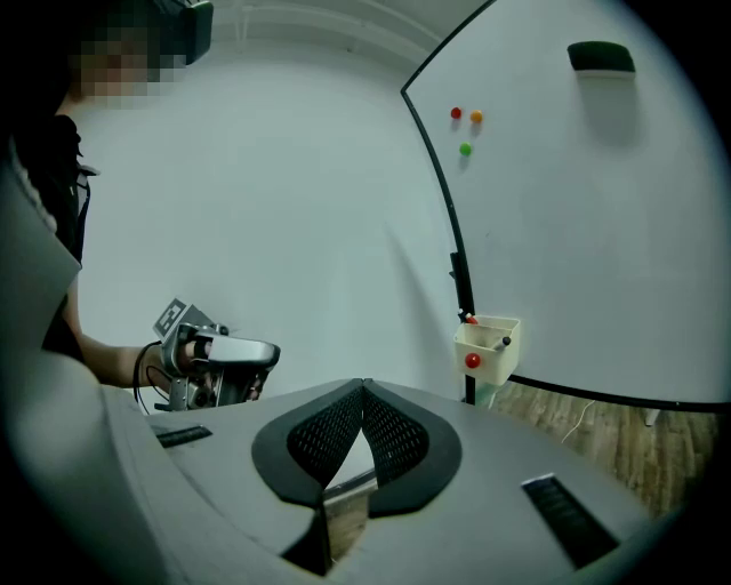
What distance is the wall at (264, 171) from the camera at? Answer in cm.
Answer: 58.1 cm
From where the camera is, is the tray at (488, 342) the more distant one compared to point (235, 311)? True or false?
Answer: False
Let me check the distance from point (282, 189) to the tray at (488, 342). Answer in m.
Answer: 0.862 m
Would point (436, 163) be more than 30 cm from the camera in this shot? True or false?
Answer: True
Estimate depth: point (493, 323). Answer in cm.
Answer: 34.5 cm
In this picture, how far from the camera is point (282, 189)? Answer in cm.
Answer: 61.7 cm
